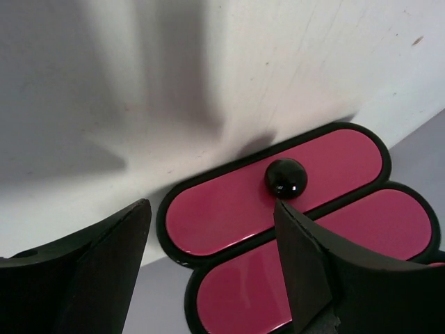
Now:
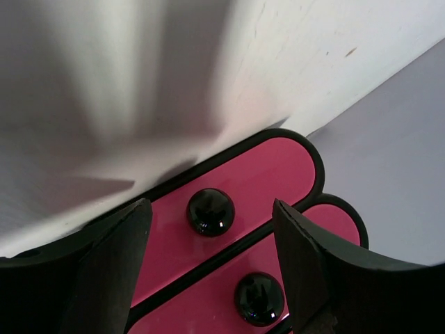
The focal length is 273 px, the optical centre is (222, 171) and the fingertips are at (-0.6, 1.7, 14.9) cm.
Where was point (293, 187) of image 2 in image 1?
[360, 172]
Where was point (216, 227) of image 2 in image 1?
[290, 190]
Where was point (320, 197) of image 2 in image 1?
[387, 183]
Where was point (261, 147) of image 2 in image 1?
[330, 135]
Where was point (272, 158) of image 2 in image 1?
[340, 145]
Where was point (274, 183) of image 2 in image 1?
[343, 167]
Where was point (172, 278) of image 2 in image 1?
[250, 233]
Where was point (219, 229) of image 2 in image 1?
[292, 192]
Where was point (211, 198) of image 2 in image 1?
[286, 166]
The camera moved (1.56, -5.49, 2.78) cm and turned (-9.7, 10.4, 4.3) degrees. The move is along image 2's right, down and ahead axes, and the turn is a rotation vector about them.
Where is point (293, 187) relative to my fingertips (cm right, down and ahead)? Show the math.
Same point in image 1: (360, 172)
Lens distortion: small
Corrected for the turn = (360, 172) rotated by (9.7, -10.4, -4.3) degrees = (302, 119)
Parallax in y = 119 − 187 = -68 px
Pixels from centre = 119 − 171 = -52 px
Depth = (focal length × move down − pixels from centre × move ahead) ÷ parallax = (273 × (-5.49) − (-52) × 2.78) ÷ (-68) = (-1498.77 − (-144.56)) ÷ (-68) = -1354.21 ÷ (-68) = 19.9 cm
Right of the camera = (x − centre x) × depth ÷ focal length = (293 − 222) × 19.9 ÷ 273 = 5.2 cm
Down from the camera = (y − centre y) × depth ÷ focal length = (187 − 171) × 19.9 ÷ 273 = 1.2 cm
From the fingertips = (right, down, depth) − fingertips = (5.2, 1.2, 19.9) − (-0.6, 1.7, 14.9) = (5.8, -0.5, 5.0) cm
Is that point where the fingertips would close? no
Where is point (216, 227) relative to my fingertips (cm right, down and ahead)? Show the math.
Same point in image 1: (290, 190)
Lens distortion: small
Corrected for the turn = (290, 190) rotated by (9.7, -10.4, -4.3) degrees = (239, 140)
Parallax in y = 140 − 227 = -87 px
Pixels from centre = 140 − 171 = -31 px
Depth = (focal length × move down − pixels from centre × move ahead) ÷ parallax = (273 × (-5.49) − (-31) × 2.78) ÷ (-87) = (-1498.77 − (-86.18)) ÷ (-87) = -1412.59 ÷ (-87) = 16.2 cm
Right of the camera = (x − centre x) × depth ÷ focal length = (216 − 222) × 16.2 ÷ 273 = -0.4 cm
Down from the camera = (y − centre y) × depth ÷ focal length = (227 − 171) × 16.2 ÷ 273 = 3.3 cm
From the fingertips = (right, down, depth) − fingertips = (-0.4, 3.3, 16.2) − (-0.6, 1.7, 14.9) = (0.2, 1.6, 1.3) cm
Is that point where the fingertips would close? no
